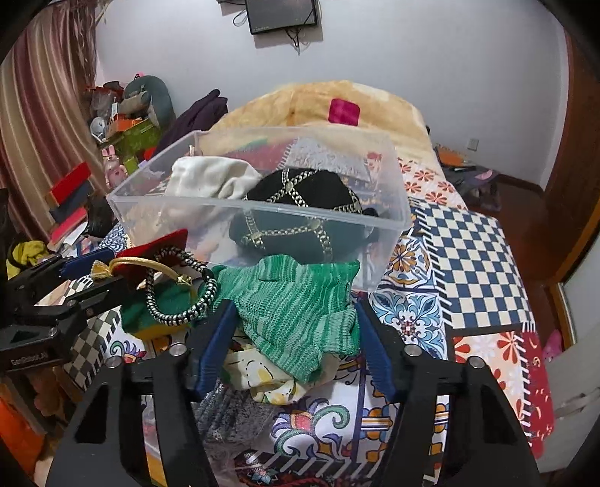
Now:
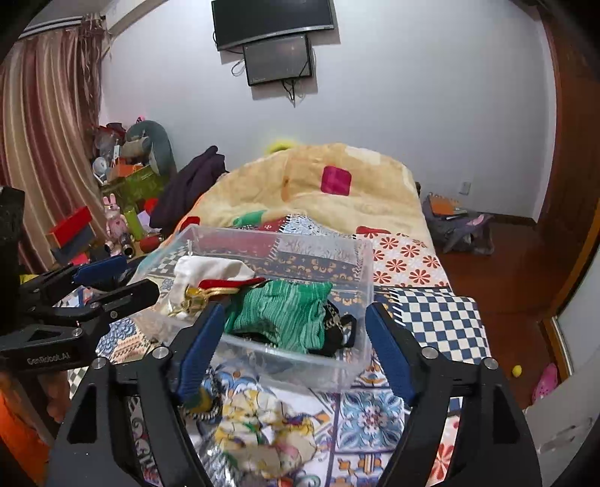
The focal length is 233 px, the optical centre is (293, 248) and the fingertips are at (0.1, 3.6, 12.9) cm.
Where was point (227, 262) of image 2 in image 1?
[231, 160]
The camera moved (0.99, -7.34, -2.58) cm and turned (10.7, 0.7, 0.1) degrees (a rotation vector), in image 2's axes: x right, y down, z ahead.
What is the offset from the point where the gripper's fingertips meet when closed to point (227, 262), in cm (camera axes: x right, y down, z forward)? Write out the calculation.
Same point in image 1: (231, 160)
Lens distortion: too large to triangulate
Depth ≈ 29.7 cm
Right of the camera ≈ -8.6 cm
Down from the camera ≈ 1.8 cm
Offset = (right, down, depth) − fingertips = (-8.6, 1.8, 29.7) − (0.1, 3.6, 12.9) = (-8.7, -1.8, 16.8) cm
Would the fingertips close on that exact spot? no
